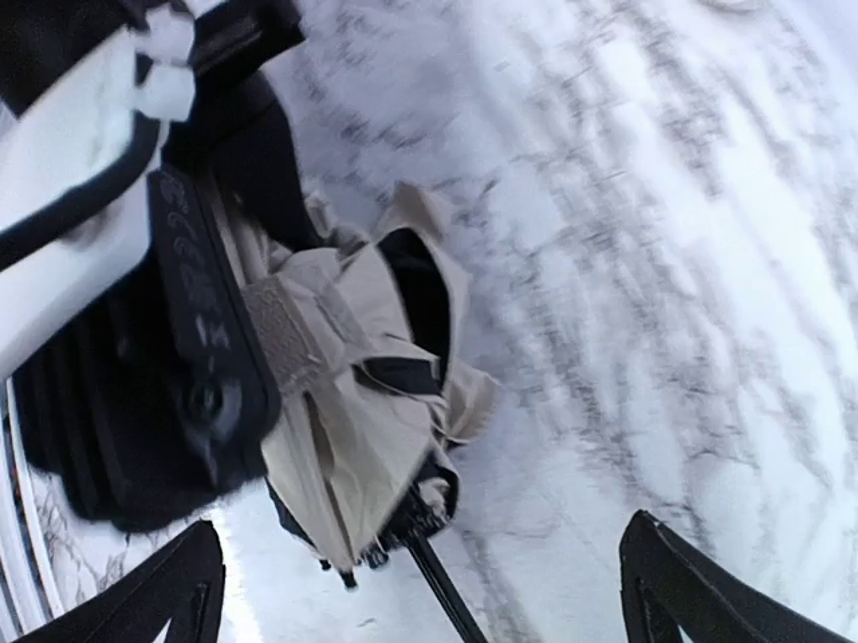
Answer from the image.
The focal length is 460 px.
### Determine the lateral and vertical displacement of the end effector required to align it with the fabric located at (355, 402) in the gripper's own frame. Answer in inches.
It's 0.6 in to the left and 0.9 in up.

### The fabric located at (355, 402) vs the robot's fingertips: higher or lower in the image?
In the image, the fabric located at (355, 402) appears higher than the robot's fingertips.

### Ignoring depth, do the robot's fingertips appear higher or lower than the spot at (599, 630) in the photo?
In the photo, the robot's fingertips appear higher than the spot at (599, 630).

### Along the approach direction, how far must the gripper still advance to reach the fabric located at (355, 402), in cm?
About 2.6 cm along the axis.

